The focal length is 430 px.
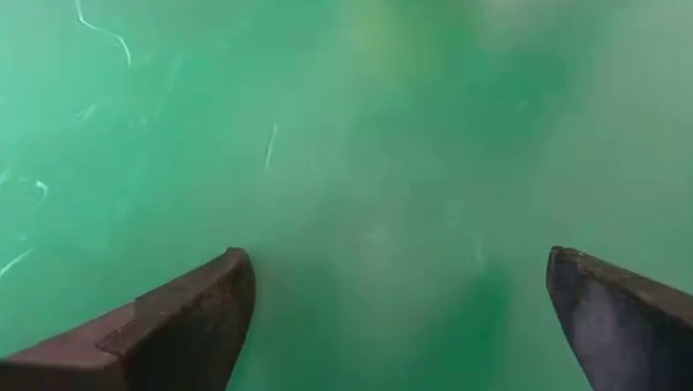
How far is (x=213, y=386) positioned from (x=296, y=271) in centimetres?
3.3

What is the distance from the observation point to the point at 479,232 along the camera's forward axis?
0.120 m

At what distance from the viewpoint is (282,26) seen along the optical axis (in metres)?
0.125

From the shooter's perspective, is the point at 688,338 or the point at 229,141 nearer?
the point at 688,338

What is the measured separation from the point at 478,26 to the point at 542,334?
0.311 ft

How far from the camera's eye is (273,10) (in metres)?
0.126

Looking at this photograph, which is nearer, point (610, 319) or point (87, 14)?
point (610, 319)

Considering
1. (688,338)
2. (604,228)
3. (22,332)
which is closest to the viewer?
(688,338)

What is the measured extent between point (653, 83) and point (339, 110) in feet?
0.357

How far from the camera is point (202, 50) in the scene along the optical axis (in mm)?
120

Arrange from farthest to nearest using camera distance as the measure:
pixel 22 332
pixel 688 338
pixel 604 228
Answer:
pixel 604 228 → pixel 22 332 → pixel 688 338

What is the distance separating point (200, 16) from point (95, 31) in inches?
1.06

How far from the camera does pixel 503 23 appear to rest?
0.138 m

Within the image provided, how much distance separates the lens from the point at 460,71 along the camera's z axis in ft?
0.430

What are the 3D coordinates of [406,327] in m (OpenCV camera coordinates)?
(0.015, 0.034, 0.112)

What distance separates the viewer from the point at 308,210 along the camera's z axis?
0.375 feet

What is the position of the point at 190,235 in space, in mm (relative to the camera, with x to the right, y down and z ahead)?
(-38, 10, 109)

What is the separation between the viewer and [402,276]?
4.49 inches

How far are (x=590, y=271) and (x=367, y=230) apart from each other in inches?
2.10

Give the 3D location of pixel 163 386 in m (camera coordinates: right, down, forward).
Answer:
(-0.029, 0.030, 0.069)

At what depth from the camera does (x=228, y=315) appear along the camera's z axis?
9.1cm

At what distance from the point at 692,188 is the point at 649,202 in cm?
1.8

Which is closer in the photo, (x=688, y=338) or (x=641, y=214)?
(x=688, y=338)
